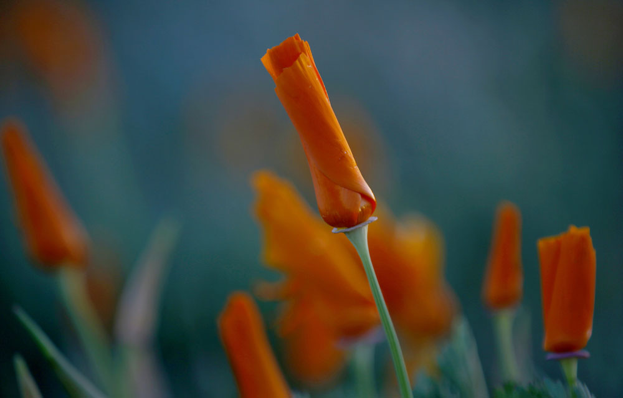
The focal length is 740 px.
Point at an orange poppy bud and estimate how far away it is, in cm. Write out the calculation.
Location: (319, 135)
Edges: (282, 43), (355, 225)
Size in the image = √((355 − 282)² + (225 − 43)²) = 196 px
Physical size ≈ 3.1 cm
Depth = focal length × physical size / size in the image = 740 × 3.1 / 196 = 11.7 cm
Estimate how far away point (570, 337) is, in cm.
12.0
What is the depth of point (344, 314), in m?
0.16
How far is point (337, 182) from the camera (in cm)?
11.7
